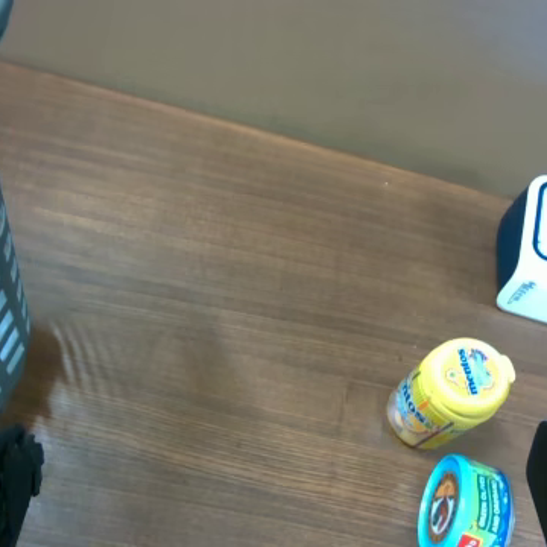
my fingertips and the yellow-capped bottle, less than 20 centimetres apart? Return a boolean.
Answer: False
